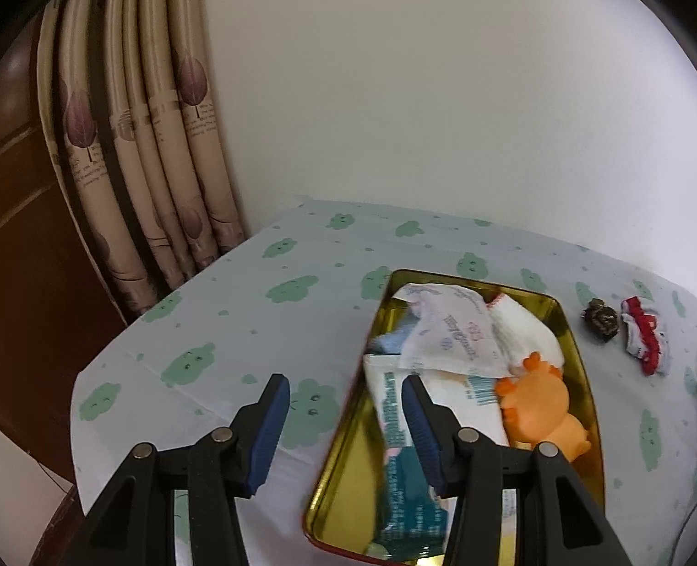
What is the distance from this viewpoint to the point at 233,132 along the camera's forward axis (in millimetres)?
578

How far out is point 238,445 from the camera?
0.216ft

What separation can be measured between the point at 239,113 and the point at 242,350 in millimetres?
571

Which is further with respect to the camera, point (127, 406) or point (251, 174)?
point (251, 174)

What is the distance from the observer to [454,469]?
0.199 feet

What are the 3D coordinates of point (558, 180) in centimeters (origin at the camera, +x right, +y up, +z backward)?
(35.6, 18.4, -35.9)

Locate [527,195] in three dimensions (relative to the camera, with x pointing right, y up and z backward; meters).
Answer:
(0.311, 0.158, -0.403)

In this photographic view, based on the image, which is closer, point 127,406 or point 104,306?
point 127,406

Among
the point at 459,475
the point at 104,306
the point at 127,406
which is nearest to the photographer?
the point at 459,475

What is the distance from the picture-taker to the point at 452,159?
0.432 m

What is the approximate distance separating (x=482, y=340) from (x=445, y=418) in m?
0.112

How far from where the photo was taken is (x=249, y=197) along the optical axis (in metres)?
0.678

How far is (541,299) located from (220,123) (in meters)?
0.745

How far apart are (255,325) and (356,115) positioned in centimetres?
41.1

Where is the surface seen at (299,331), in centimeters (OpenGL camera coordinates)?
(-4.9, -4.9, -27.8)

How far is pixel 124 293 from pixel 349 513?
62.5 centimetres

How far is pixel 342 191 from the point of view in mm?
562

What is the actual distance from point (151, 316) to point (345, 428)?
1.031 feet

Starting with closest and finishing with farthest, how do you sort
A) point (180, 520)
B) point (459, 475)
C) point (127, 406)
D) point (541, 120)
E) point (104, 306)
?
point (459, 475), point (180, 520), point (127, 406), point (541, 120), point (104, 306)

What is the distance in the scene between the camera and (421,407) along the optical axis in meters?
0.087

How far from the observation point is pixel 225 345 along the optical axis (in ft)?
0.877

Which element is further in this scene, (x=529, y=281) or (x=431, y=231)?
(x=431, y=231)

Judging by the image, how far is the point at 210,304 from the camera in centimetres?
32.6
